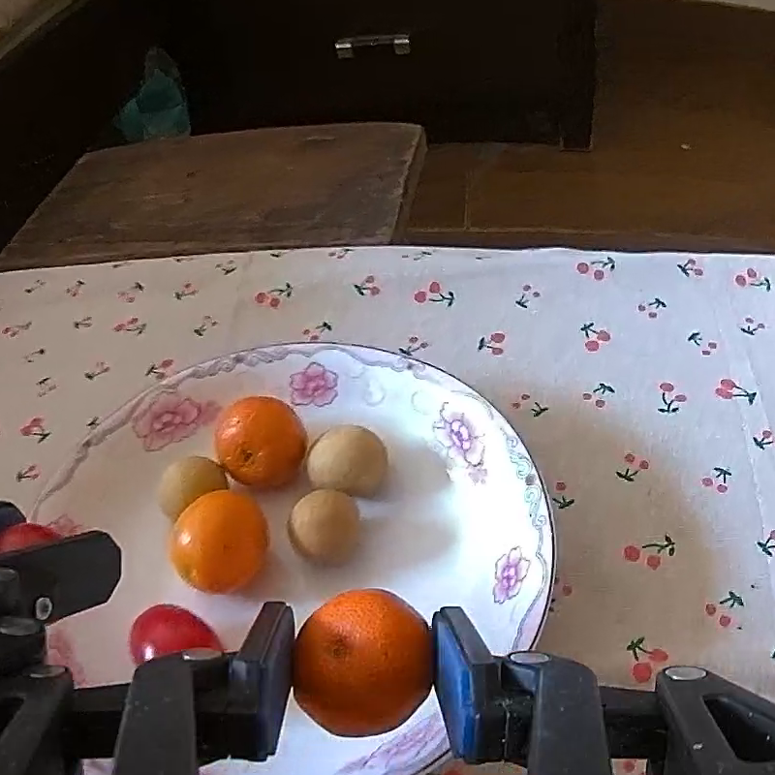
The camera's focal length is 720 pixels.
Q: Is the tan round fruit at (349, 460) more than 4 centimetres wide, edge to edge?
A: nope
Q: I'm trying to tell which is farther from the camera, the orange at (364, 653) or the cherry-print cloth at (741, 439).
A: the cherry-print cloth
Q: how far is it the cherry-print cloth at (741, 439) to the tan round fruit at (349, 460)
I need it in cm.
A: 15.7 centimetres
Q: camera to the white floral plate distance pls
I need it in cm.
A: 24.8 centimetres
